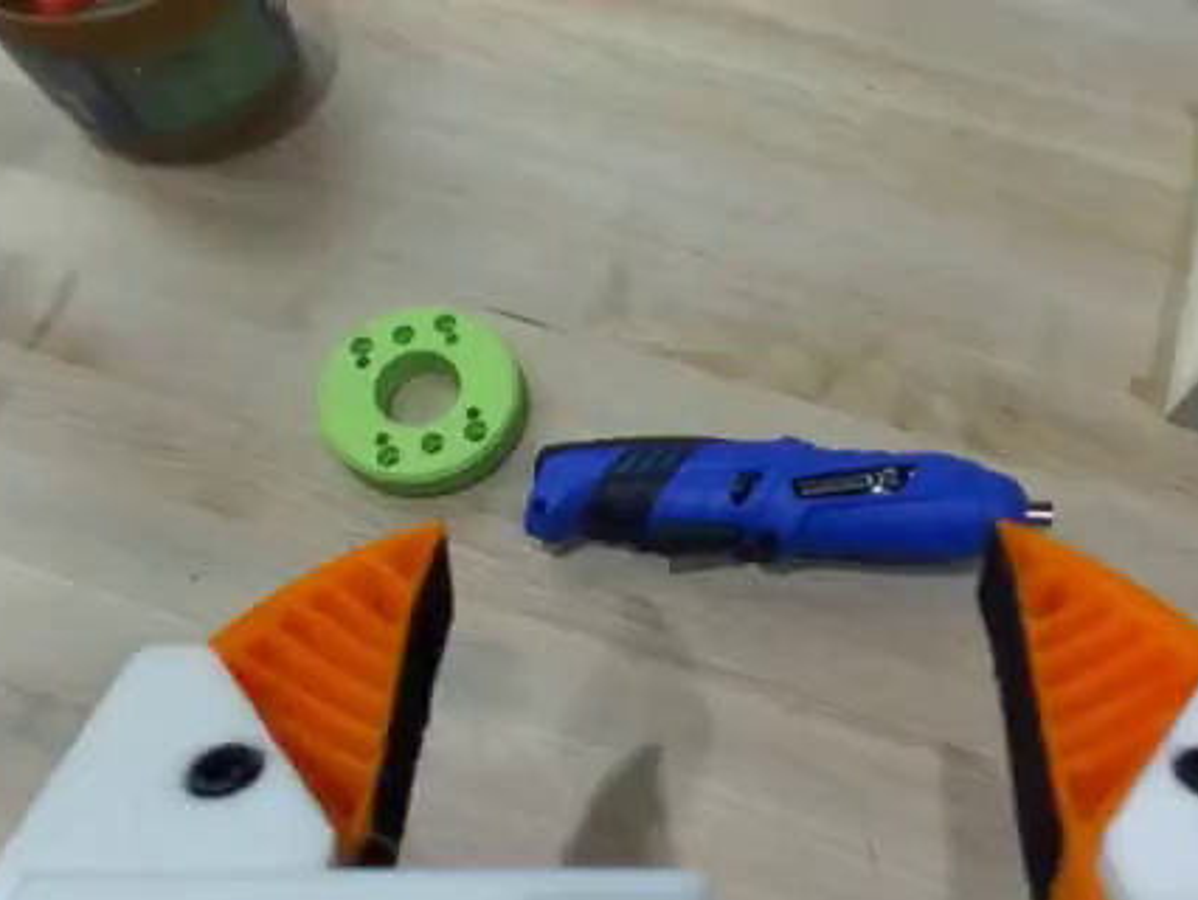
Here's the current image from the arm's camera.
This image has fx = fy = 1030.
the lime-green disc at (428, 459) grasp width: 9 centimetres
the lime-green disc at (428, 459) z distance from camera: 44 centimetres
